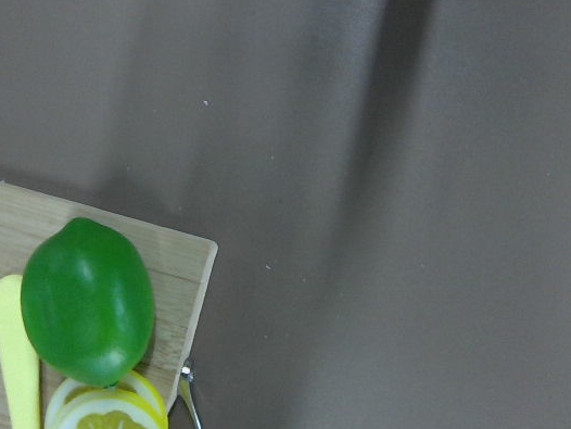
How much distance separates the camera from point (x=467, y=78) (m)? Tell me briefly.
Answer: Roughly 0.260 meters.
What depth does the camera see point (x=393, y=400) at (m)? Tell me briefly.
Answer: About 0.258 meters.
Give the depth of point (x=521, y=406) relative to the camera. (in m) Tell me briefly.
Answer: Approximately 0.256 meters.
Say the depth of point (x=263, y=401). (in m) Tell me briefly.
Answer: Depth: 0.259 meters.
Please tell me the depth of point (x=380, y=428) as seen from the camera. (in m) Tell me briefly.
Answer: About 0.258 meters.
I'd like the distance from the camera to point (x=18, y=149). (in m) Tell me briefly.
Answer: Point (x=18, y=149) sits about 0.266 meters away.
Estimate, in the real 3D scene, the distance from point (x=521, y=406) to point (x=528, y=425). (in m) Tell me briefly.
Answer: About 0.010 meters apart.
